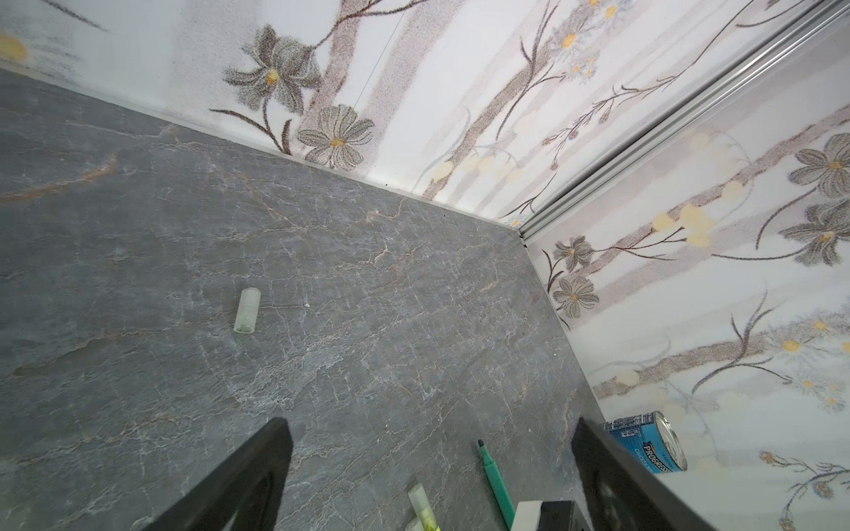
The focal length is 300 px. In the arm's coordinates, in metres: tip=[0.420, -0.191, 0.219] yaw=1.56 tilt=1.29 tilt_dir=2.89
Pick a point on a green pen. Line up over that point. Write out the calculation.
Green pen: pixel (503, 498)
Spot straight below the gripper: (246, 501)
Error right in the image ≈ 0.268 m
Error up in the image ≈ 0.014 m
Image right, in the arm's axes = (cos(yaw), sin(yaw)) = (cos(1.56), sin(1.56)) = (0.011, 1.000)
Image up, in the arm's axes = (-sin(yaw), cos(yaw)) = (-1.000, 0.011)
Move = error right × image right + error up × image up = 0.268 × (0.011, 1.000) + 0.014 × (-1.000, 0.011) = (-0.011, 0.268) m
Goal = tip + move = (0.420, -0.191) + (-0.011, 0.268) = (0.409, 0.077) m
Distance to move = √((-0.011)² + 0.268²) = 0.268 m
Lined up to begin with (within 0.02 m)? 0.268 ≥ 0.02, so no
